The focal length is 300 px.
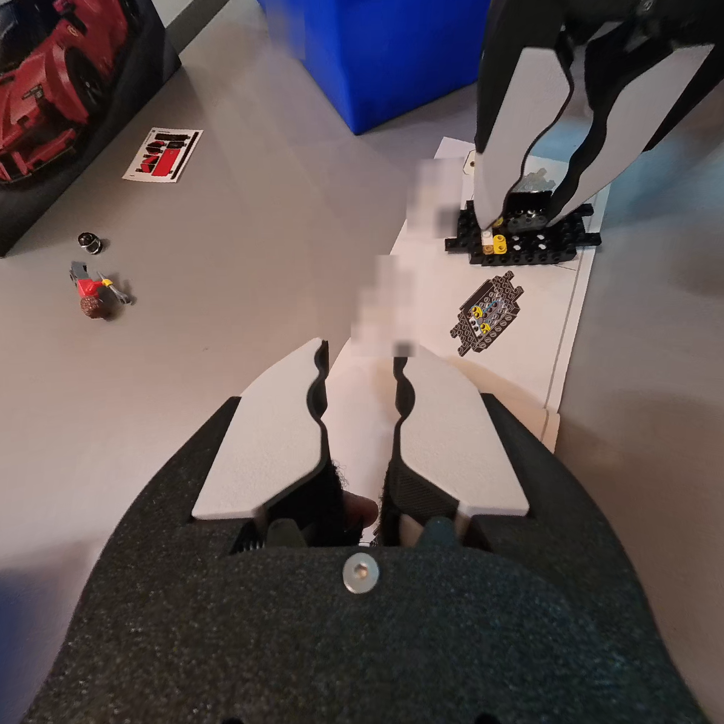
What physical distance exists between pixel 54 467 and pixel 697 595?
13.80 inches

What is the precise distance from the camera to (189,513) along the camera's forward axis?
2.48 inches

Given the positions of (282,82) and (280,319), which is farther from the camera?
(282,82)

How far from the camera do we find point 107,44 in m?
0.257

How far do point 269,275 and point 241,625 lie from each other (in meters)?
0.210

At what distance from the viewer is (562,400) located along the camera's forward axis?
174 mm

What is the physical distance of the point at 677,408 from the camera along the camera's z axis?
167 mm

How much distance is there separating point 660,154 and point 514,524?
31.2cm

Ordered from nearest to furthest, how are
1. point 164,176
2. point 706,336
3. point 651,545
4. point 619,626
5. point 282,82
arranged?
point 619,626 → point 651,545 → point 706,336 → point 164,176 → point 282,82

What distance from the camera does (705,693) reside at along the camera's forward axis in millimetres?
129

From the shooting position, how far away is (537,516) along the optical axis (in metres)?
0.061

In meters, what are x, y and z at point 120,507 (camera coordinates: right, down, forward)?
(-0.141, 0.085, 0.177)

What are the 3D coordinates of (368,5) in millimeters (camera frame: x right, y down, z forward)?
(4, -218, 186)

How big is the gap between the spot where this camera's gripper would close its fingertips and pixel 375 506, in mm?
84

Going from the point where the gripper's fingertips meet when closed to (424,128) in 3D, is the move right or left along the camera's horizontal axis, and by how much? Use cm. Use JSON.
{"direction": "right", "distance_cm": 5.3}

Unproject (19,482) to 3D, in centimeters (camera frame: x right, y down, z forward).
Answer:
(-21.0, 7.4, 18.7)

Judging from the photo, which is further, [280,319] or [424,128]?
[424,128]

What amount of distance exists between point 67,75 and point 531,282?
15.37 inches

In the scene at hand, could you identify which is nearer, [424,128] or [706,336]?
[706,336]

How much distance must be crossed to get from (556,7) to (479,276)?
0.118 meters

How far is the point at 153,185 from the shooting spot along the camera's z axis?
26.4 centimetres

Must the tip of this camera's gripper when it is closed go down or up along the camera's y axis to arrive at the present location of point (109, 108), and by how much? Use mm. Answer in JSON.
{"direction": "up", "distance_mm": 222}

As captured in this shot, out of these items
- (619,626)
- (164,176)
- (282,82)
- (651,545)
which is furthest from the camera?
(282,82)

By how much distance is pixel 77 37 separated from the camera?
23.9cm

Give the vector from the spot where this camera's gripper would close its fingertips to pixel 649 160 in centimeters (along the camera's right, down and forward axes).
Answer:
(21.1, -13.9, 7.9)

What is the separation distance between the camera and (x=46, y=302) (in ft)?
0.758

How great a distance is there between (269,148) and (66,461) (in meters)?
0.279
